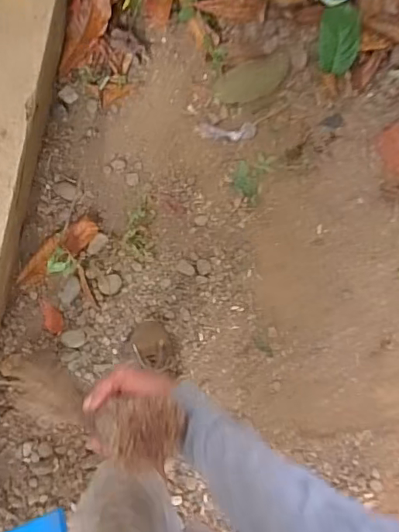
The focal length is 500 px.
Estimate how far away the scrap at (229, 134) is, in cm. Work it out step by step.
Edge pixels: (196, 131), (256, 130)
Actual span ≈ 15.4 cm
Apparent span = √((256 − 196)² + (131 − 130)²) = 60 px
Distance from the camera = focal length × actual span / apparent span = 500 × 15.4 / 60 = 128.3 cm
